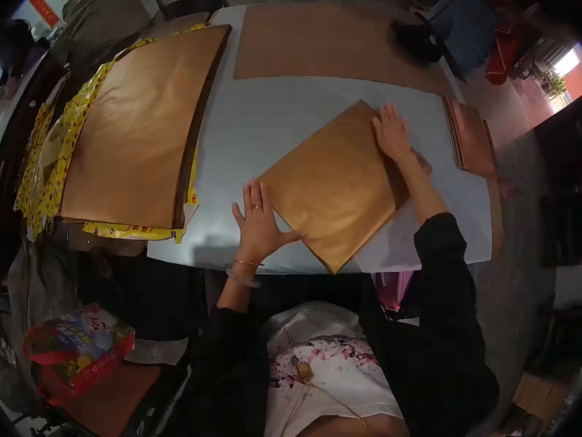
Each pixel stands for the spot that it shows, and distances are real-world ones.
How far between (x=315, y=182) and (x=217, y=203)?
0.673 ft

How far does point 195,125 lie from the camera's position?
46.5 centimetres

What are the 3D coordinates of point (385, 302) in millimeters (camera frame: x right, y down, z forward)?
(394, 346, 816)

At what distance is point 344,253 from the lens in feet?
1.43

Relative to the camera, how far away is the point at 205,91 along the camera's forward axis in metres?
0.48

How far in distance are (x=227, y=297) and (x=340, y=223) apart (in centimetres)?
25.5

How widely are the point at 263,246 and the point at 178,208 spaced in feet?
0.69

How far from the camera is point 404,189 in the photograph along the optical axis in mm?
456

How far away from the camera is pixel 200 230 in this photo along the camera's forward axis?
43.6 centimetres

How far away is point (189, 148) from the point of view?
17.94 inches

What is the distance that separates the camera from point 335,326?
0.43 metres

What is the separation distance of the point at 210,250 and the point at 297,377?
0.30 metres

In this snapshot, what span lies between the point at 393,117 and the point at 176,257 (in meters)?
0.59

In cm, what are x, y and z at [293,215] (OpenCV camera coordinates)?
(0.5, -0.5, 43.8)

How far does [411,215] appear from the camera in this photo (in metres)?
0.45

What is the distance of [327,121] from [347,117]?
0.05m

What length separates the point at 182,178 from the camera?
0.44 meters

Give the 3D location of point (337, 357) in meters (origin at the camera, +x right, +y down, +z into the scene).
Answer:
(0.060, 0.174, 0.236)
